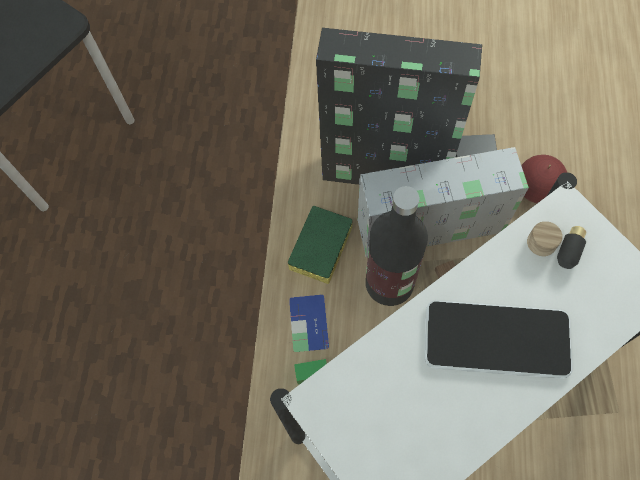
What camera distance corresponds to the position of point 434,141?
3.254 ft

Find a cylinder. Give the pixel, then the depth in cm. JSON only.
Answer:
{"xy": [544, 238], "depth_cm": 74.5}

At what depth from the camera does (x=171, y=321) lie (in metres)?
1.967

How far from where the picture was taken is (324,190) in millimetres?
1150

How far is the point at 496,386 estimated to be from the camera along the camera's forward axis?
71.0 cm

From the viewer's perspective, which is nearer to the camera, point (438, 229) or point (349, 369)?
point (349, 369)

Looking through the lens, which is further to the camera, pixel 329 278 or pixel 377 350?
pixel 329 278

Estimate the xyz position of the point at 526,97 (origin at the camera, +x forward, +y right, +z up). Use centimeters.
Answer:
(120.7, 35.7, 24.6)

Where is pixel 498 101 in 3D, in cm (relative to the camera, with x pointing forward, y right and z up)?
(120.6, 30.8, 23.9)

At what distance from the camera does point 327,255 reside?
1.072m

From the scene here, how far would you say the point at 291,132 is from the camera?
1.194 meters

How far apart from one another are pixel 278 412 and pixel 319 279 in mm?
375

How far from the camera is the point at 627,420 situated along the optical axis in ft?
3.268

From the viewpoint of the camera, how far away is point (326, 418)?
2.305ft

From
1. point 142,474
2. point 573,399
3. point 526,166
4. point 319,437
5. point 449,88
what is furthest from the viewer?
point 142,474

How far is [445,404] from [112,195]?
163.8 cm

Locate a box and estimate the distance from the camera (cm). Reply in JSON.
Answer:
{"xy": [449, 195], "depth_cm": 96.3}

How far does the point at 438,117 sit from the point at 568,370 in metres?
0.385

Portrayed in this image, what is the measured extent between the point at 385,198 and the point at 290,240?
0.214 meters
